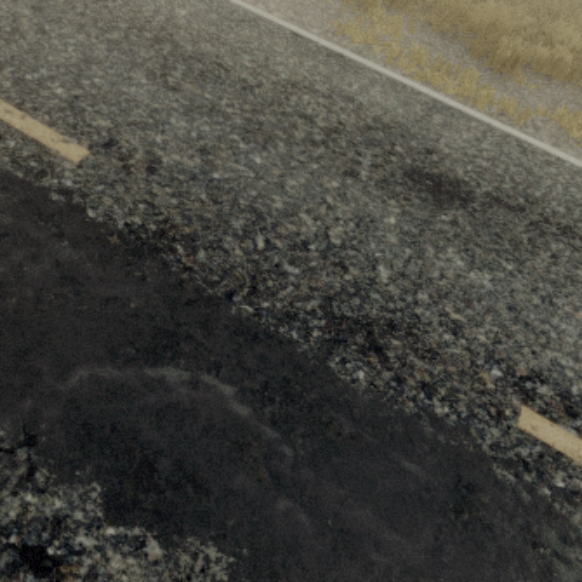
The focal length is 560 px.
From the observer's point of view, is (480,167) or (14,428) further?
(480,167)

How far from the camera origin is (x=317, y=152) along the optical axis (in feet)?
16.1

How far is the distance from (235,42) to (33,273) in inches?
146

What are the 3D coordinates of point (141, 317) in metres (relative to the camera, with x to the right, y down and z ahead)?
(-0.94, 0.15, 3.39)

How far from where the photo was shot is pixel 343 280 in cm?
407

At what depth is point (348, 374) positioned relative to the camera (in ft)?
11.9

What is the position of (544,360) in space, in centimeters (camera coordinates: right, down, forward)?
(171, 44, 420)

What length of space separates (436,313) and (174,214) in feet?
6.55

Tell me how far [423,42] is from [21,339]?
6.62 metres

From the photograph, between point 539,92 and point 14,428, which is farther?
point 539,92

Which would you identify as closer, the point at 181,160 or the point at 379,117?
the point at 181,160

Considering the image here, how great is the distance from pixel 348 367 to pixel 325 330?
275 millimetres

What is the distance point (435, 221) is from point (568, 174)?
2129mm

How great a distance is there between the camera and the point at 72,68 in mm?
4610

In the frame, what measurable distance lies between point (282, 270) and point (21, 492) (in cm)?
211

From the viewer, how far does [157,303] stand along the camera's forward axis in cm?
348

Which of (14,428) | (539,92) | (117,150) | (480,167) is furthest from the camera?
(539,92)

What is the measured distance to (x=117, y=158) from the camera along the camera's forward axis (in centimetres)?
410

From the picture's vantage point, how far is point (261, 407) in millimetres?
3309

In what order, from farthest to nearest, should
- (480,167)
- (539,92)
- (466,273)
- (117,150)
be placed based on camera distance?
(539,92) > (480,167) > (466,273) > (117,150)

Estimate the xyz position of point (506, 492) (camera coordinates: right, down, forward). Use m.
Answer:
(1.18, 1.10, 3.50)

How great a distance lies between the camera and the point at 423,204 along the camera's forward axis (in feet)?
16.1

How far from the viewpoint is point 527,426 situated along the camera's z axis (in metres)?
3.81
